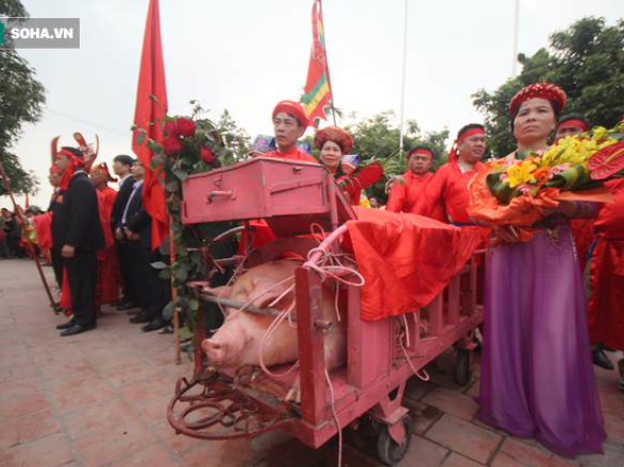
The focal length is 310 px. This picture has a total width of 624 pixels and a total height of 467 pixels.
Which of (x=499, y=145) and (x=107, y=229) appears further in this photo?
(x=499, y=145)

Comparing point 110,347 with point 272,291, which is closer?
point 272,291

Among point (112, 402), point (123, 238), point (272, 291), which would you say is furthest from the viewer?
point (123, 238)

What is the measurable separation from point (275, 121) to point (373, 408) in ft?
8.03

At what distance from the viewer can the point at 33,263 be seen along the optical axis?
1262 cm

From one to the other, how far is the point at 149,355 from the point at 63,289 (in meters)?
2.18

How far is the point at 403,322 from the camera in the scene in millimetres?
2021

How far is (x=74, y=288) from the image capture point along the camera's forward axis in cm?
420

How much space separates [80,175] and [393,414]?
4.79 metres

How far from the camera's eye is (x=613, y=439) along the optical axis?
2167 millimetres

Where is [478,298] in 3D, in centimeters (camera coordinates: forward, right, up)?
(357, 186, -73)

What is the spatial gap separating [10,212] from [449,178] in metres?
20.7

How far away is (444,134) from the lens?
18.6 m

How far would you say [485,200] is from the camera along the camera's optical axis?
226 cm

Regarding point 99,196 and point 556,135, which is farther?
point 99,196

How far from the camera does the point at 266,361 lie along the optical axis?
1.72m

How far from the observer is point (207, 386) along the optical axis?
73.1 inches

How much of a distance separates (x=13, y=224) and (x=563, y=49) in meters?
25.0

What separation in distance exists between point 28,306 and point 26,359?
310 cm

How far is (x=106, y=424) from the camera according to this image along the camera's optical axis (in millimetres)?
2244

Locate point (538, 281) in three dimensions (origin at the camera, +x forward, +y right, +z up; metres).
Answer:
(2.17, 1.52, -0.33)

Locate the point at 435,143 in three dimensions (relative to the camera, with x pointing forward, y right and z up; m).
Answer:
(17.82, 6.87, 5.04)

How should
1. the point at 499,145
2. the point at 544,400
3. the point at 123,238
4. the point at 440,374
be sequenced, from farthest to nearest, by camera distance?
the point at 499,145 → the point at 123,238 → the point at 440,374 → the point at 544,400
